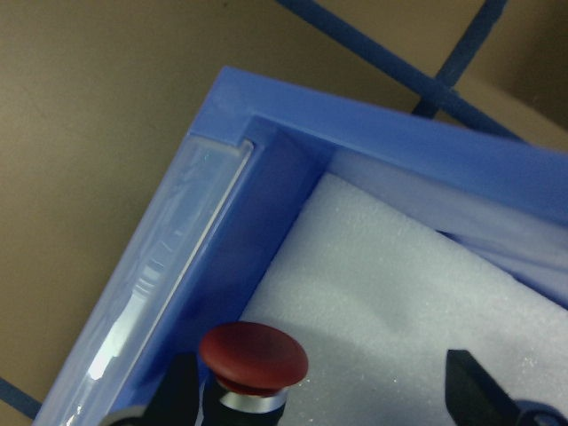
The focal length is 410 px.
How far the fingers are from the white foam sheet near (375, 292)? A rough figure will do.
4 centimetres
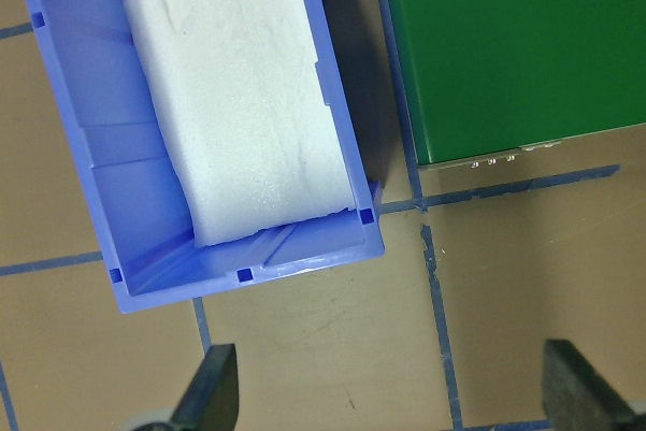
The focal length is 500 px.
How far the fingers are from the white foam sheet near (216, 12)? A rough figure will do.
37 centimetres
